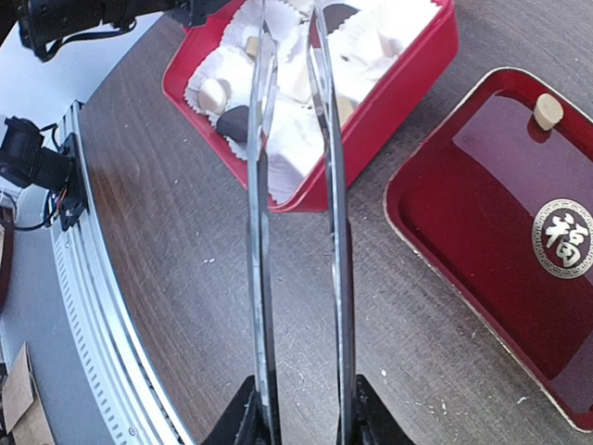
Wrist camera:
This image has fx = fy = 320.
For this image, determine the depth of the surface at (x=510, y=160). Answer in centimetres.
19.0
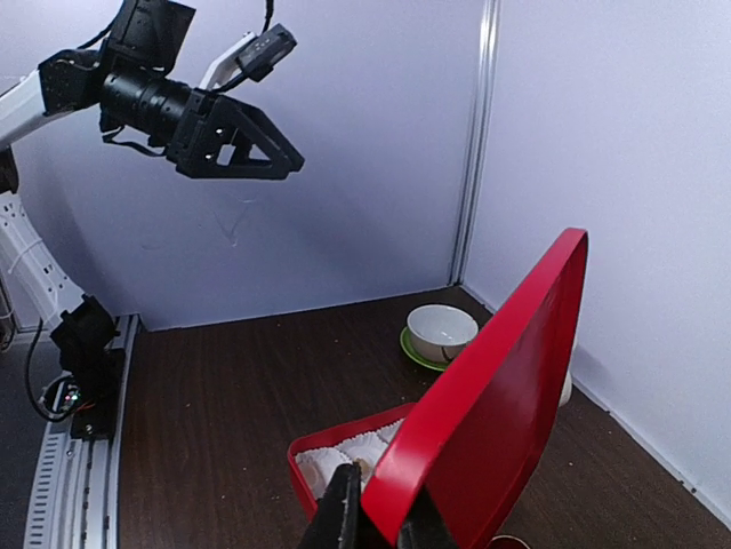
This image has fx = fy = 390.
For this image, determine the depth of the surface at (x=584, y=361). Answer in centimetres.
60.4
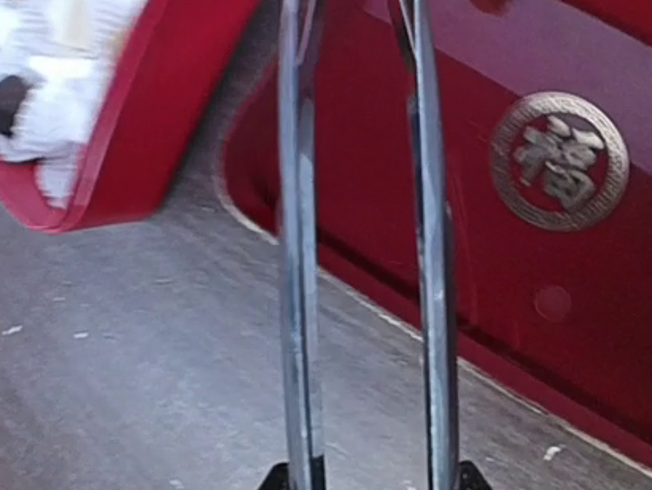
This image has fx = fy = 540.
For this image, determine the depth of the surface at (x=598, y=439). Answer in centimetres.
16.2
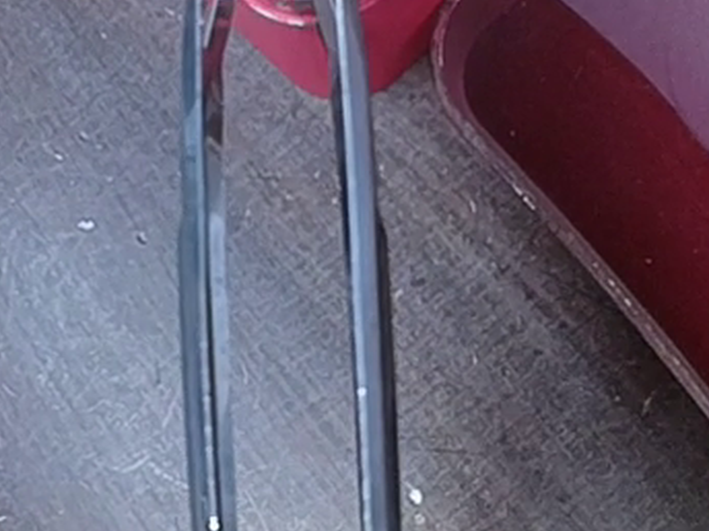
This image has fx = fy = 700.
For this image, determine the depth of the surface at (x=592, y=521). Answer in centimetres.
17.4
